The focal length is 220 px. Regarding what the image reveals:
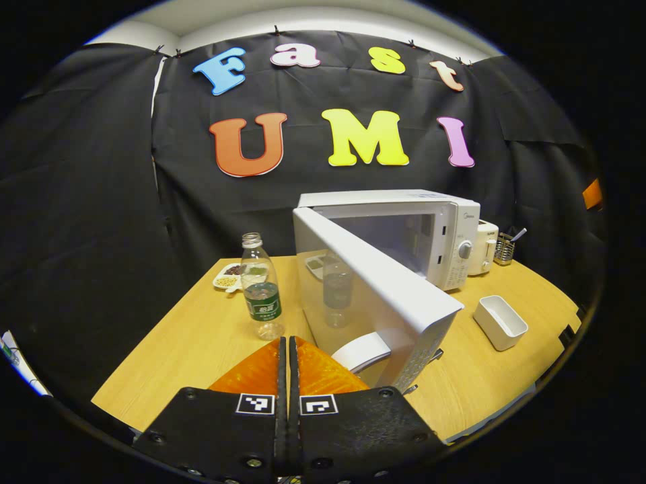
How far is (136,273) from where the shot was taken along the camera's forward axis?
53.2 cm

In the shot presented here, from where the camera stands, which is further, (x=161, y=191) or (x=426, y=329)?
(x=161, y=191)

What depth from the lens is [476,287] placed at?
17.62 inches

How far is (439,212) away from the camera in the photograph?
38.8cm

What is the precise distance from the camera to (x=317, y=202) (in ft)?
1.329

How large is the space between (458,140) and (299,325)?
1049mm

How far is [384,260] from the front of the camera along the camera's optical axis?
14.9 cm

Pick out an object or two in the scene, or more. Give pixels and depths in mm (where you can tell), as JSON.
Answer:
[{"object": "clear plastic water bottle", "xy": [261, 286]}, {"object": "light wooden table", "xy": [188, 349], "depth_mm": 284}, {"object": "boxy white microwave oven", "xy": [403, 234], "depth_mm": 565}]

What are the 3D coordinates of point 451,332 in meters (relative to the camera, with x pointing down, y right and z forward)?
(0.188, 0.251, 0.319)

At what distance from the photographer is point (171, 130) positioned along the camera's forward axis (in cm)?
57.4

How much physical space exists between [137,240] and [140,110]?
0.593m

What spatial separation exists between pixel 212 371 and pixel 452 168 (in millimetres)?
1109

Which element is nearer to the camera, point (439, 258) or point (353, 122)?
point (439, 258)

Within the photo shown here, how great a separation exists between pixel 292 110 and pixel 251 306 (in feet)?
2.590

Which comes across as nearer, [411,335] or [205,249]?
[411,335]

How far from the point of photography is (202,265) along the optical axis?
2.473 feet

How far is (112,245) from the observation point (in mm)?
447

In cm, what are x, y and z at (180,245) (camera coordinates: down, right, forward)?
(1.2, -55.4, 71.0)
